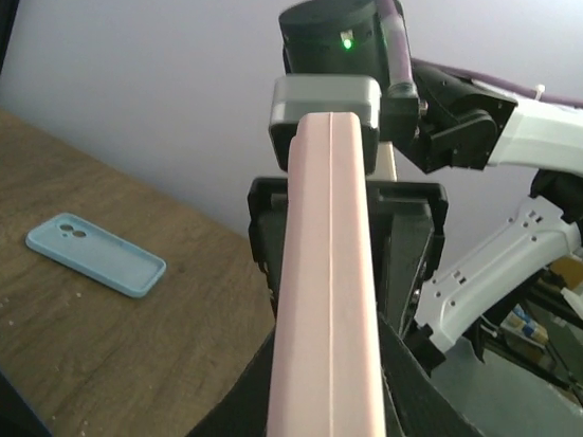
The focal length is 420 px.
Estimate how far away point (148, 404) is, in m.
0.388
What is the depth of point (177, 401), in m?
0.404
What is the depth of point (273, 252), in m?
0.182
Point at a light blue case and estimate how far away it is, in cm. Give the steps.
Position in the image: (67, 238)
Opposite edges: (40, 225), (154, 282)
Span in pixels = sqrt((154 - 40)^2 + (282 - 225)^2) = 127 px
Actual span: about 15.6 cm
Distance from the camera = focal length * actual span / span in pixels = 420 * 15.6 / 127 = 51.6 cm
